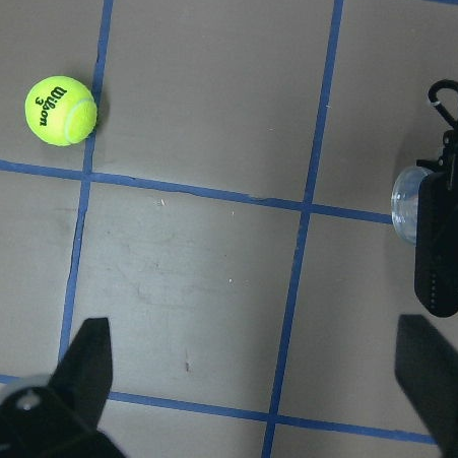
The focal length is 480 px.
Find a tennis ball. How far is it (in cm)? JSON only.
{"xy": [60, 111], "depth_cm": 43.7}
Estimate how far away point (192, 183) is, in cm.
50.3
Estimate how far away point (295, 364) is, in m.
0.517
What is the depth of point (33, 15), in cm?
49.0
